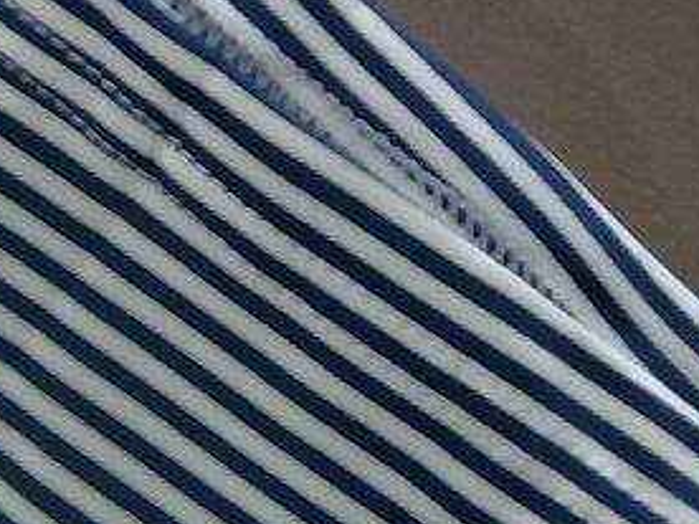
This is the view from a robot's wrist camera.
The spot at (525, 315) and the spot at (386, 398): distance?
a) 4.7 centimetres
b) 2.2 centimetres
c) 10.1 centimetres
b) 2.2 centimetres
Camera-to-spot at (153, 89) range?
a) 29.3 centimetres
b) 15.6 centimetres
c) 55.0 centimetres
d) 8.3 centimetres
b) 15.6 centimetres
Give me the depth of the spot at (525, 315).
a) 16.2 centimetres
b) 29.5 centimetres
a) 16.2 centimetres
i need the depth for the spot at (386, 398)
a) 9.1 centimetres
b) 2.9 centimetres
c) 5.1 centimetres
d) 16.2 centimetres
d) 16.2 centimetres
I need to know if the spot at (46, 350) is closer than 6.8 centimetres to the camera.
a) Yes
b) No
b) No
Depth of the spot at (325, 287) from the viewer?
a) 16.1 centimetres
b) 9.9 centimetres
a) 16.1 centimetres
